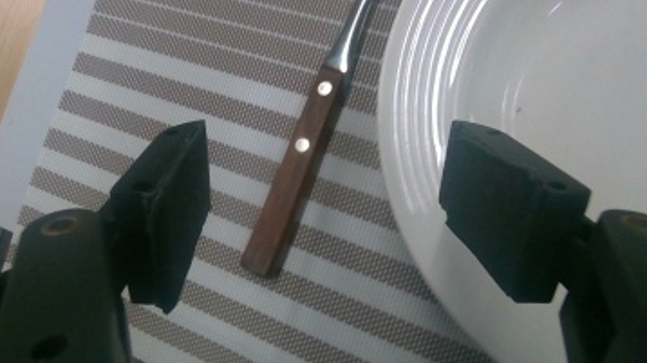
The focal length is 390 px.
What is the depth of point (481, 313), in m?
0.126
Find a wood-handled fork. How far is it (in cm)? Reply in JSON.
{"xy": [302, 163], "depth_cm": 17.0}
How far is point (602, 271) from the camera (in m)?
0.068
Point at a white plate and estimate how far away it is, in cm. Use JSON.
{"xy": [552, 78], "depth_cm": 15.2}
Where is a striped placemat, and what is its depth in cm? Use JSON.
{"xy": [190, 85], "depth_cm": 19.6}
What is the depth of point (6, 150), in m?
0.221
